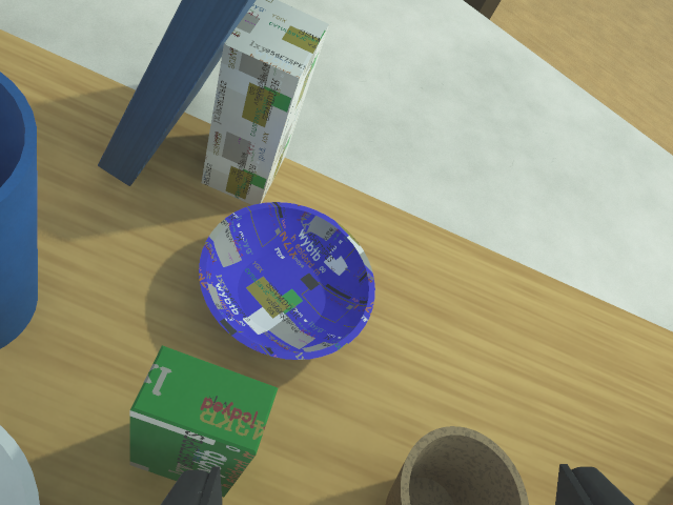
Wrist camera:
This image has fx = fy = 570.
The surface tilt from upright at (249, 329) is 47 degrees.
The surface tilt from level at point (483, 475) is 76 degrees.
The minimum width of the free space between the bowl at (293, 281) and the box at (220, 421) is 3 cm.
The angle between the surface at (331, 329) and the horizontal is 43 degrees.
